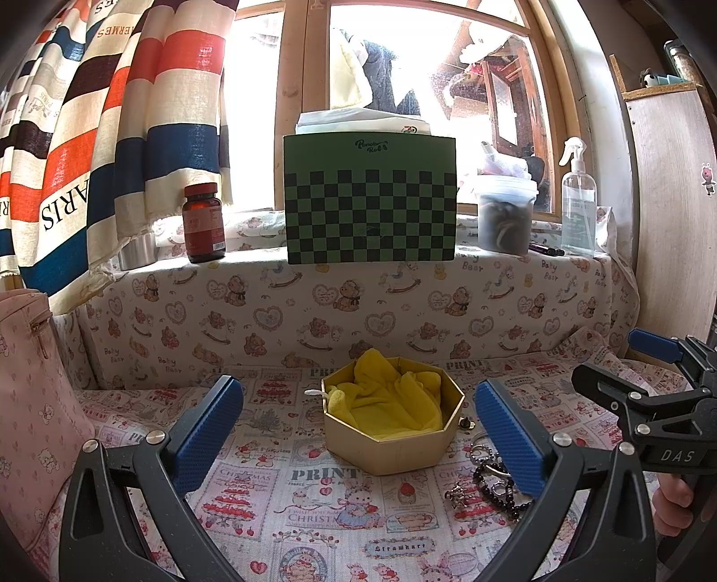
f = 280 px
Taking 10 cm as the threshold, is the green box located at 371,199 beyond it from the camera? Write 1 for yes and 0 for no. 1
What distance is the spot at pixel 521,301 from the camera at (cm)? 32.5 cm
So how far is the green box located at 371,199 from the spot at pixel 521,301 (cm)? 24.1 cm
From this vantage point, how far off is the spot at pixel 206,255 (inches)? 12.2 in
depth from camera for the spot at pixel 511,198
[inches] 12.0 in
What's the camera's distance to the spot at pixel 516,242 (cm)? 32.3 cm
